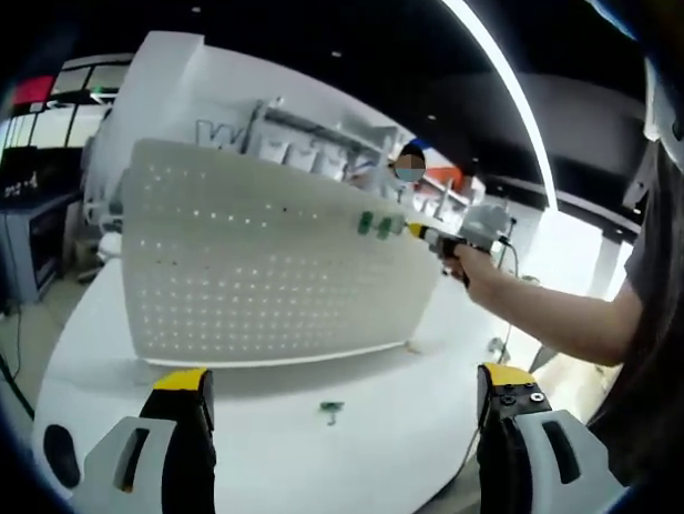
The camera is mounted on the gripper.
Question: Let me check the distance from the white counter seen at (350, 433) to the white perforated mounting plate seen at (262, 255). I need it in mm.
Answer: ~331 millimeters

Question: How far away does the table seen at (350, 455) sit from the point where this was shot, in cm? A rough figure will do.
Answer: ~27 centimeters

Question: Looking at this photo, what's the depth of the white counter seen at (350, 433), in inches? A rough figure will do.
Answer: ~13 inches

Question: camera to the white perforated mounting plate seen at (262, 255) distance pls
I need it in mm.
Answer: ~348 millimeters

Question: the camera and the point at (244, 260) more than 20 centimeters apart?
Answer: Yes

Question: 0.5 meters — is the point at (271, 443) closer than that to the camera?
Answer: Yes

